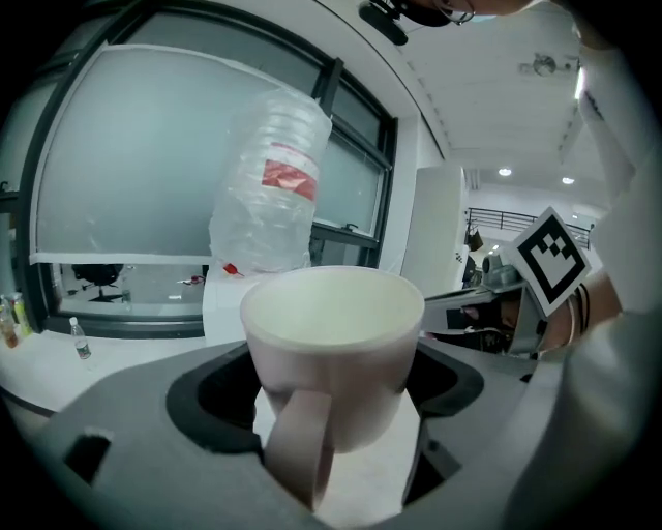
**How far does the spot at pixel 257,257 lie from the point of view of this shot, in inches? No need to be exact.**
12 in

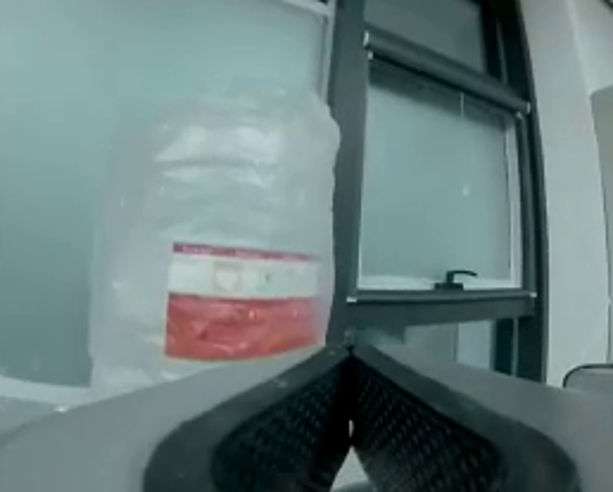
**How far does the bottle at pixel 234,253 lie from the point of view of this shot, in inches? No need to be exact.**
12 in

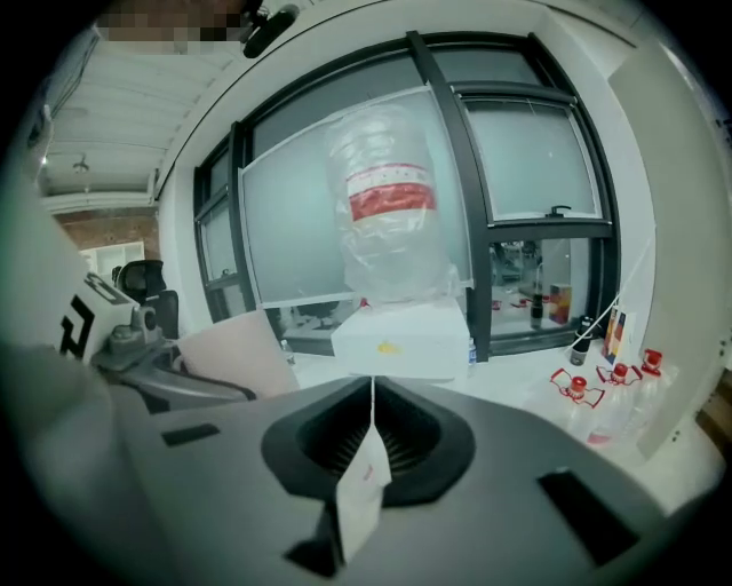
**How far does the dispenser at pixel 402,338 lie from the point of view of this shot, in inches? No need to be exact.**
12 in

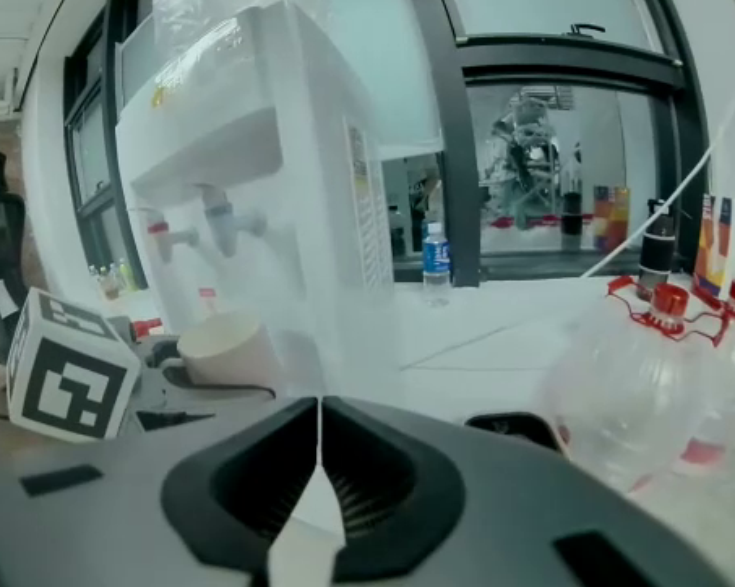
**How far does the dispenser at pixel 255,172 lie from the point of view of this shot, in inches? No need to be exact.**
8 in

